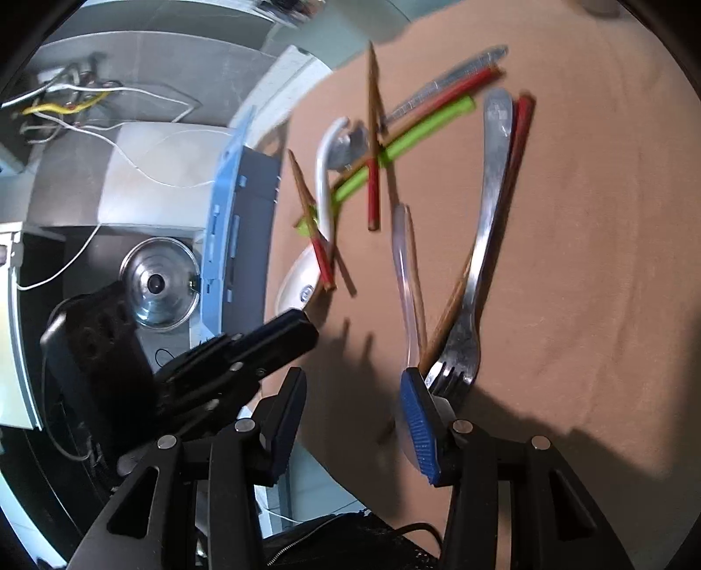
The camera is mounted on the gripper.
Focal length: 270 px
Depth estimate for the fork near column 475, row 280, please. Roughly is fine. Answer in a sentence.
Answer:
The fork near column 475, row 280 sits about 0.11 meters away.
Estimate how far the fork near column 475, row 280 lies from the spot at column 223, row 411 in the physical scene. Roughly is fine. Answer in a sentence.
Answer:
They're about 0.13 meters apart.
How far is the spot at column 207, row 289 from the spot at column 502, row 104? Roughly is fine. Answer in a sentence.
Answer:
They're about 0.48 meters apart.
